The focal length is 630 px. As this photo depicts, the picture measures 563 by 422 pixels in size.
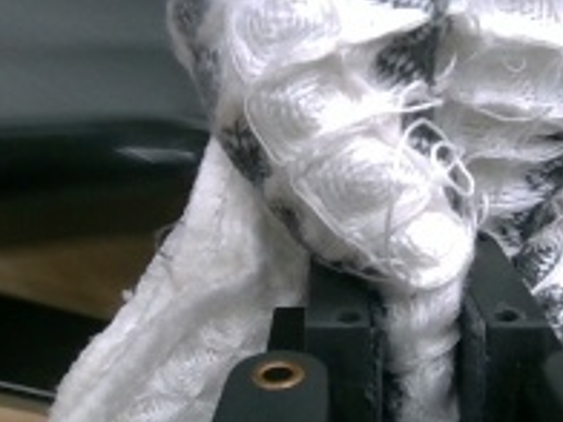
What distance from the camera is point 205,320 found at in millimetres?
98

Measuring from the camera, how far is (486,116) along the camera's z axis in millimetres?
88

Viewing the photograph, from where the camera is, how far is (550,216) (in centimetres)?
10.0

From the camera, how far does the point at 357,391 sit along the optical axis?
0.244 feet

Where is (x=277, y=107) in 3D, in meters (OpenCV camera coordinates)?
(0.000, -0.013, 0.081)

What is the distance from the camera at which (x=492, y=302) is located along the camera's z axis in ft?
0.253

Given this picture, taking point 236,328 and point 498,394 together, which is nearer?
point 498,394

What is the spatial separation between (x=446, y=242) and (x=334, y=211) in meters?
0.015

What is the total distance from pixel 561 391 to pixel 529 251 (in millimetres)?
44

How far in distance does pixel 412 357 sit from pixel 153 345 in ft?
0.133

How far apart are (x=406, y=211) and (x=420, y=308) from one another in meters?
0.013

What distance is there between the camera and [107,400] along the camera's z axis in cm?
9.8

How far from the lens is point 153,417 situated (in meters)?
0.096

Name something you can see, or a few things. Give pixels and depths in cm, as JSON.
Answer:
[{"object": "cloth", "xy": [389, 73], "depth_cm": 8.2}]

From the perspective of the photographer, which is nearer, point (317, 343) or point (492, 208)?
point (317, 343)

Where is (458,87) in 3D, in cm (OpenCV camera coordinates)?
(2.5, -1.7, 8.6)

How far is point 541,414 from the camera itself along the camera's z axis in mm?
66
